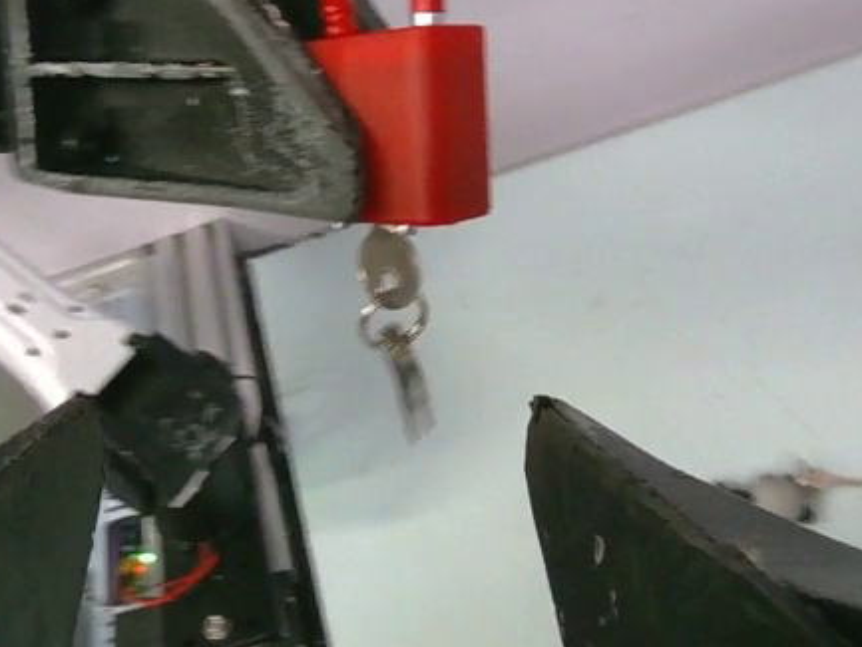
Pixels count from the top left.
(1) Which direction, left or right, aligns the end effector with the key near (389, 263)?
Solution: right
(2) Along the gripper's pointing direction, how far is the fingertip plane from the key near (389, 263), in m?
Solution: 0.020 meters
